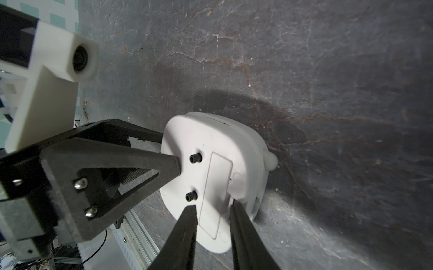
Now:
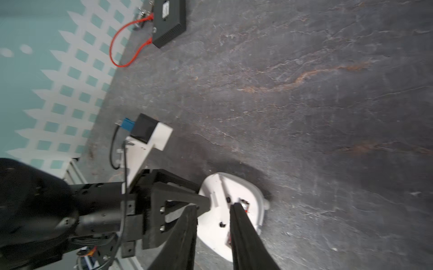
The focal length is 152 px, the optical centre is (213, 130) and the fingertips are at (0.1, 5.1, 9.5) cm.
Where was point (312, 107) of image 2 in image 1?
out of view
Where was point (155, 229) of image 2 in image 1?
[73, 216]
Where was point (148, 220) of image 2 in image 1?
[55, 204]
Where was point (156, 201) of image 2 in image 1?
[57, 173]
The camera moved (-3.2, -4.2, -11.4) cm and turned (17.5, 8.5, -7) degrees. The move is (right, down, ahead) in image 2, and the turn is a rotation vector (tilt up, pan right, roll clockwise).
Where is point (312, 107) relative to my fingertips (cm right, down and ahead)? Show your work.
Match in image 1: out of view, so can't triangulate
Depth ≈ 21.6 cm
Right of the camera ≈ 14.2 cm
Down from the camera ≈ -3.1 cm
Offset = (right, down, depth) - fingertips = (14.2, -3.1, 21.6) - (0.1, 5.1, 9.5) = (14.1, -8.2, 12.1) cm
Between the fingers? no
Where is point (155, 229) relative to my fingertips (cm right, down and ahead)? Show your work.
Match in image 1: (73, 216)
Lens distortion: small
With the camera's turn undone = (73, 216) rotated by (-17.5, -8.5, 7) degrees = (-49, 292)
Parallax in x = -49 - 155 = -204 px
Pixels from centre = -49 - 213 = -262 px
Depth = (focal length · move right - pixels from centre · move ahead) / parallax = (152 · (-3.2) - (-262) · (-11.4)) / (-204) = (-486.4 - 2986.8) / (-204) = -3473.2 / (-204) = 17.0 cm
Right of the camera ≈ -6.5 cm
Down from the camera ≈ 10.3 cm
Offset = (right, down, depth) - fingertips = (-6.5, 10.3, 17.0) - (0.1, 5.1, 9.5) = (-6.6, 5.2, 7.5) cm
Between the fingers? no
